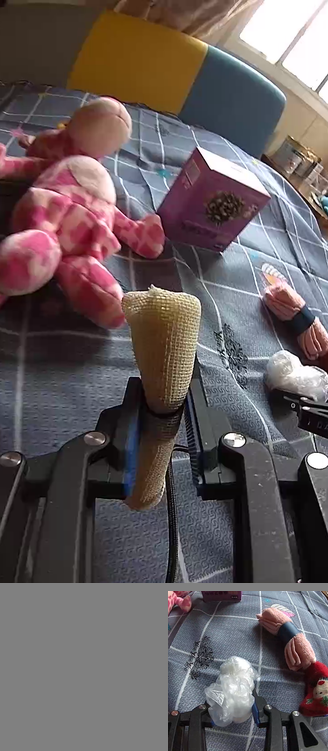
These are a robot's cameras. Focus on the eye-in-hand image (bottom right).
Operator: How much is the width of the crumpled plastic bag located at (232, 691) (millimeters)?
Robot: 45
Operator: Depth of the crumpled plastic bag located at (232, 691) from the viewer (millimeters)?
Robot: 79
